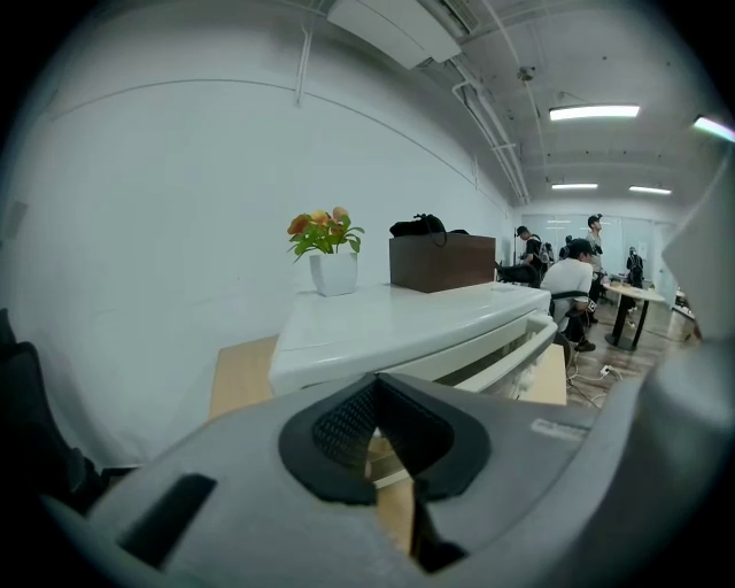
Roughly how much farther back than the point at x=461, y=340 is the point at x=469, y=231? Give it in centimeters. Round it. 194 cm
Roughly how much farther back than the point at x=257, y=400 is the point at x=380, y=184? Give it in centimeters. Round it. 75 cm
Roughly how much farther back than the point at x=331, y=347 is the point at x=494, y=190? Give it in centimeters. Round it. 264 cm
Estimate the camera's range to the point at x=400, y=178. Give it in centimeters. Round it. 122 cm
